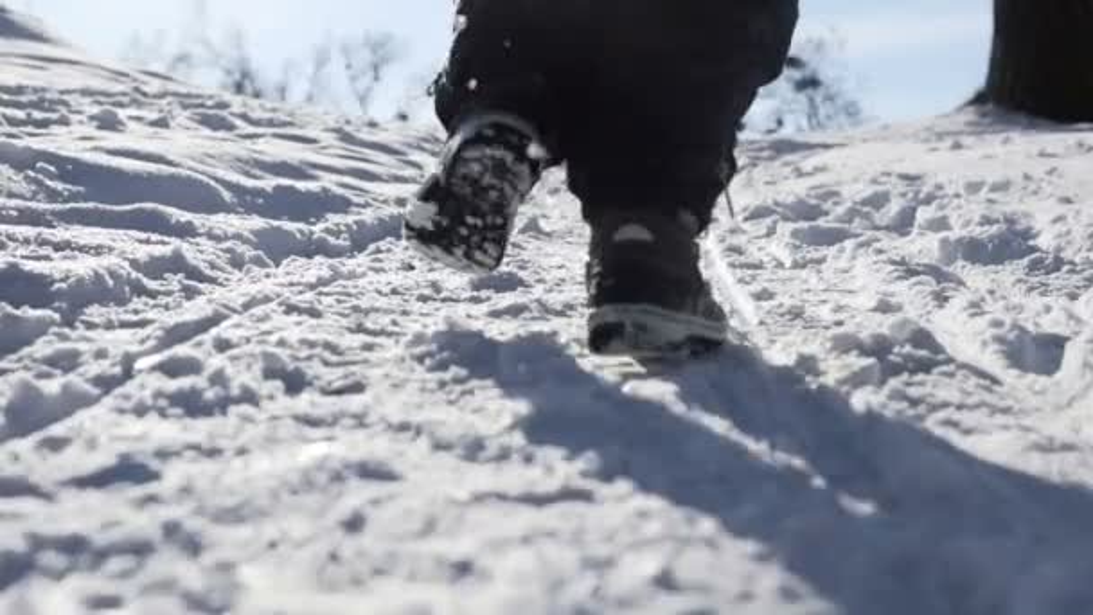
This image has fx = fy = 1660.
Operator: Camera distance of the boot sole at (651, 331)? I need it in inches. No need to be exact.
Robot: Its depth is about 44 in.
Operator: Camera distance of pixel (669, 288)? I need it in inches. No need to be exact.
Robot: Its depth is about 45 in.
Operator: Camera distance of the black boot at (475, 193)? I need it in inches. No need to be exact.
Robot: Its depth is about 47 in.
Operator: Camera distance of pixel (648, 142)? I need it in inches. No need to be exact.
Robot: Its depth is about 49 in.
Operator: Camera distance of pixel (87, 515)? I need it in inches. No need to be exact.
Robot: Its depth is about 35 in.
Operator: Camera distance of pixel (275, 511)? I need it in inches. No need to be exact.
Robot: Its depth is about 35 in.
